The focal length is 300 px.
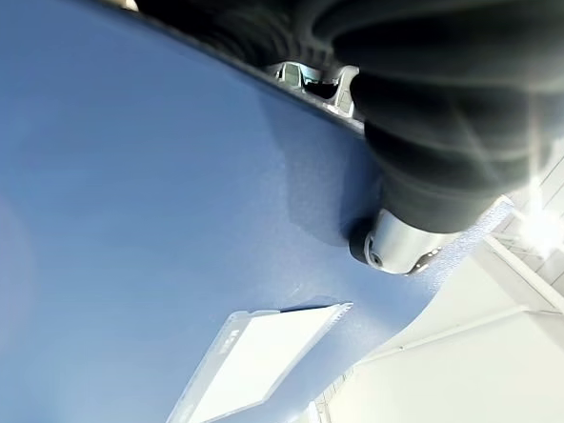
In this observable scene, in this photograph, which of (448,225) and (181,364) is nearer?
(448,225)

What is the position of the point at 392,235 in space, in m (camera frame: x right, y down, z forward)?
(0.036, 0.008, 0.095)

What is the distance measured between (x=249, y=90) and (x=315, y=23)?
2.2 centimetres

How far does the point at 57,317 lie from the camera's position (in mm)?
94

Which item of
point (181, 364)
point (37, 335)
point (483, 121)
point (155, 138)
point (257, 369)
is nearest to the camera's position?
point (483, 121)

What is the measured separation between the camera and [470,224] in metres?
0.080

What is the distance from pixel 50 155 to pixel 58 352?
7.4 cm

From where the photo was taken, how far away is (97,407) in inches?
5.10

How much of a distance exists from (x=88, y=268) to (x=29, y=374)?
5.3cm

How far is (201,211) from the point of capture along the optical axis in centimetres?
9.1

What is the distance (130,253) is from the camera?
0.298 feet

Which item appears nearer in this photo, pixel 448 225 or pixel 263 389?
pixel 448 225

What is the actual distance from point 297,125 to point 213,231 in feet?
0.140

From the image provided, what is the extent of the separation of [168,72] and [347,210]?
72mm

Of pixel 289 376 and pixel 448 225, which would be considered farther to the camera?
pixel 289 376

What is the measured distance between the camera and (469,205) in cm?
7.2

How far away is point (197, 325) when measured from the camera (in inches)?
4.75

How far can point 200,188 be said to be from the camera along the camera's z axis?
86mm

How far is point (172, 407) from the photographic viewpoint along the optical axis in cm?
15.0

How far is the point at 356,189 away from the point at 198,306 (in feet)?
0.245

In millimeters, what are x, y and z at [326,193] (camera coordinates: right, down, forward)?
(15, -6, 102)

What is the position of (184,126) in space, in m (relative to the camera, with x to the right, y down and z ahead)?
(-0.024, -0.021, 0.074)

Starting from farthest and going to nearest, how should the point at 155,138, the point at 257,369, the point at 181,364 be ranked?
1. the point at 257,369
2. the point at 181,364
3. the point at 155,138
